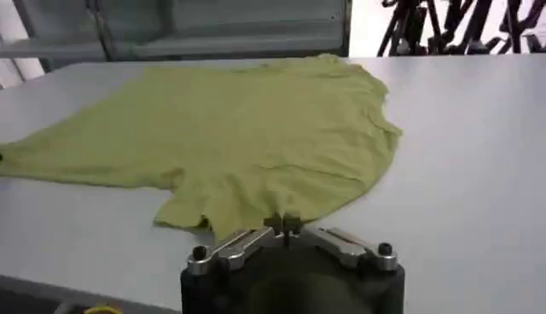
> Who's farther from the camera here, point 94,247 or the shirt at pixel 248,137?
the shirt at pixel 248,137
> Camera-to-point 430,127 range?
35.2 cm
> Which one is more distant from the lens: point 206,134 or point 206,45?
point 206,45
